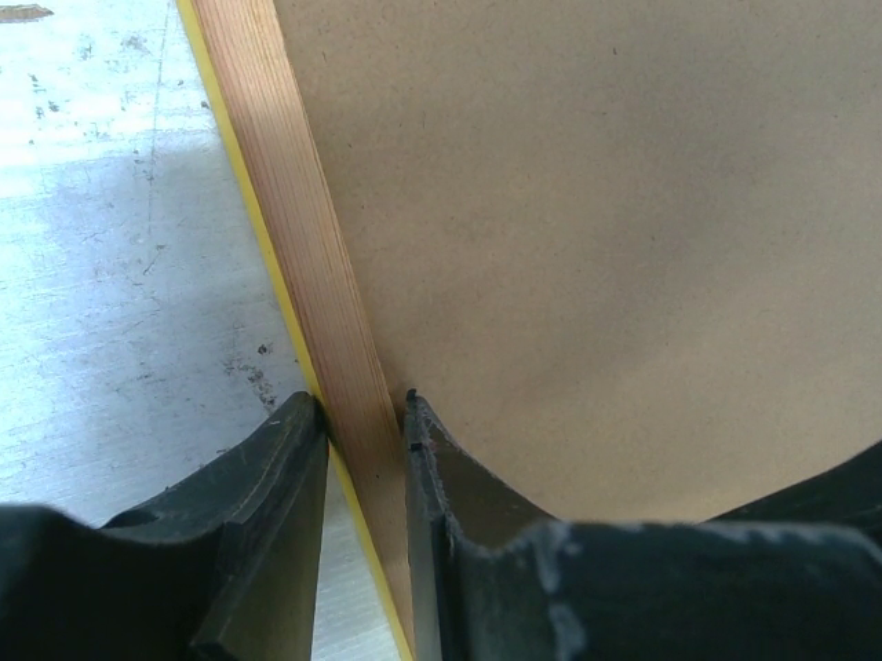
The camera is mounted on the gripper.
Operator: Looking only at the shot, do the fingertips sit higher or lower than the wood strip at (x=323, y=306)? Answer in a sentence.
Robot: The fingertips are lower in the shot.
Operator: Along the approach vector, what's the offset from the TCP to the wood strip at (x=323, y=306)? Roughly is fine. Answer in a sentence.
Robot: Looking down the gripper's axis, the fingertips are behind the wood strip at (x=323, y=306) by 1 cm.
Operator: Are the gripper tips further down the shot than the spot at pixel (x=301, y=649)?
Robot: No.
